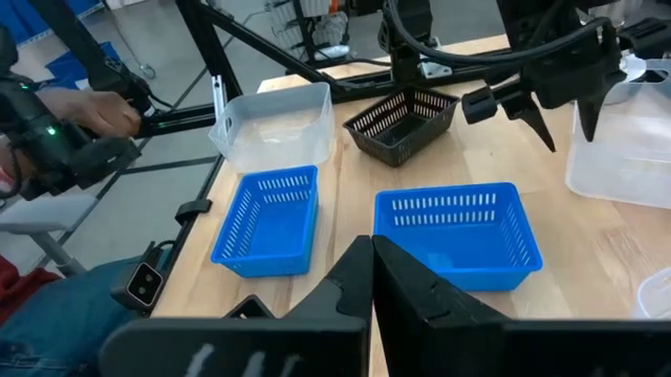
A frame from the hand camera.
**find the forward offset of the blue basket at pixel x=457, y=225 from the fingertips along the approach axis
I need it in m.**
Approx. 0.262 meters.

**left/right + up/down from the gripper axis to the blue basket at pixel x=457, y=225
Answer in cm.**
13.0 centimeters right, then 12.2 centimeters down.

